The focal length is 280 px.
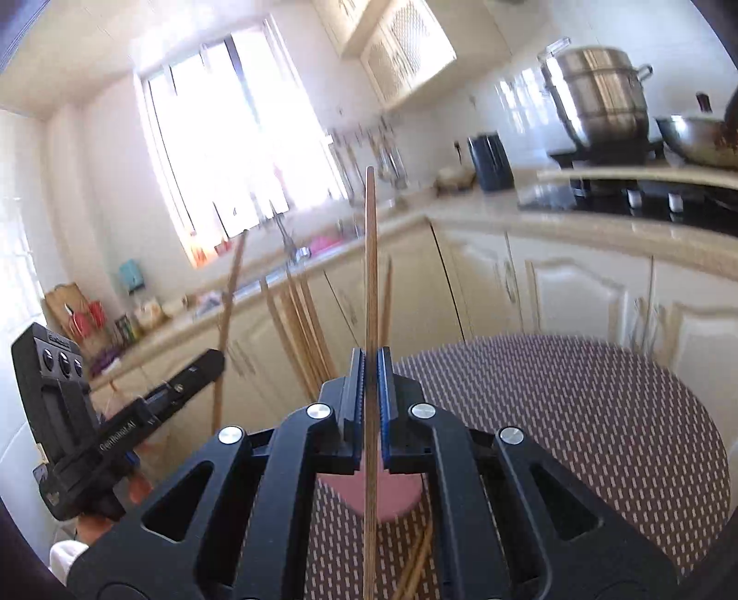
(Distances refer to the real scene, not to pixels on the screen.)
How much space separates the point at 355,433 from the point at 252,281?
4.511ft

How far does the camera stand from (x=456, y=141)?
1.407m

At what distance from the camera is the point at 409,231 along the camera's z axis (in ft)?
3.222

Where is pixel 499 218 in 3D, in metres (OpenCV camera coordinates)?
(0.315, -0.161, 0.634)

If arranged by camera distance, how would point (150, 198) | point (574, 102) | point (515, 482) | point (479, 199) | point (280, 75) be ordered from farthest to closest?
point (280, 75) → point (150, 198) → point (479, 199) → point (574, 102) → point (515, 482)

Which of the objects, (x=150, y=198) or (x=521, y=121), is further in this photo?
(x=150, y=198)

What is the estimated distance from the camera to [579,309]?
1.604 feet

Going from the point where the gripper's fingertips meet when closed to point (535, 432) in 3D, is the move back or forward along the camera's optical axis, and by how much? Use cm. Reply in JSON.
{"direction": "forward", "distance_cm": 9.0}

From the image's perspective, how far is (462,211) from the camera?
2.775 ft

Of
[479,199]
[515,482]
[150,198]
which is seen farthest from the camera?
[150,198]

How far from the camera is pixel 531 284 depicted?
62.2 cm

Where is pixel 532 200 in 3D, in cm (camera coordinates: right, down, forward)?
(44.0, -22.6, 66.0)

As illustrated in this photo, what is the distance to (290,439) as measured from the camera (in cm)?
6.2

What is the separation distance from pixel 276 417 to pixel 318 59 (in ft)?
5.844

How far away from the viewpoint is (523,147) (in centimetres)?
102.5

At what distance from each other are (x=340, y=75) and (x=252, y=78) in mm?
505

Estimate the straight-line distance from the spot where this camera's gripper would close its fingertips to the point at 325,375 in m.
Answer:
0.115

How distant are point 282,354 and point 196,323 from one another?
327mm

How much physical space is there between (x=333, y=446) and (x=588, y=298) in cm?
59.5

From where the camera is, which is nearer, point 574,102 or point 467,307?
point 574,102

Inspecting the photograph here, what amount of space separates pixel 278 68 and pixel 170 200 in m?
0.958

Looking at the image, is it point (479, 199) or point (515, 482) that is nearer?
point (515, 482)

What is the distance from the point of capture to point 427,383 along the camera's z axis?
35.8cm

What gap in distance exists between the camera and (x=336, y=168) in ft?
4.524

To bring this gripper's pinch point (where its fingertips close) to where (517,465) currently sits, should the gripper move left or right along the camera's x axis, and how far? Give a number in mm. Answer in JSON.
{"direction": "right", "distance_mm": 34}

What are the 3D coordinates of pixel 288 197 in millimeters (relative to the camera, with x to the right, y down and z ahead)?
(-446, -459, 1425)

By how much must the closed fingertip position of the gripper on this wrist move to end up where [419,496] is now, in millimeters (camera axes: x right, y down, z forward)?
(44, 163, 78)
